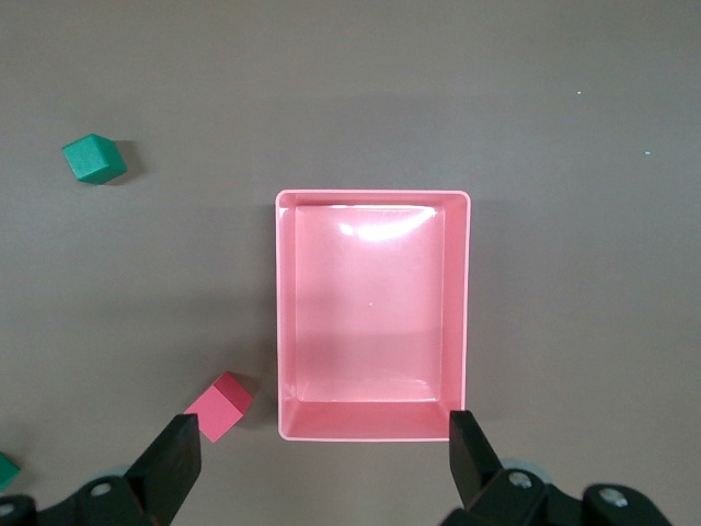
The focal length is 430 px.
Input: Could you tell me how far apart pixel (288, 102) and pixel (163, 204) really are, in mm?
Output: Approx. 234 mm.
Input: What is the depth value of pixel (486, 421), in mm?
Output: Approx. 641 mm.
Input: Pixel (665, 169) is how far from pixel (627, 426), in mm?
Output: Approx. 388 mm.
Input: Estimate the camera's range to pixel (627, 426). Measure in mm.
Output: Approx. 640 mm.
Input: Can you tell if pixel (665, 169) is more than 1000 mm away from the camera? (Y/N)
Output: N.
Input: the depth at pixel (288, 102), in mm?
Output: Approx. 602 mm.
Input: Please tell me the depth of pixel (236, 24) as seen from the camera. Measure in mm.
Output: Approx. 593 mm.
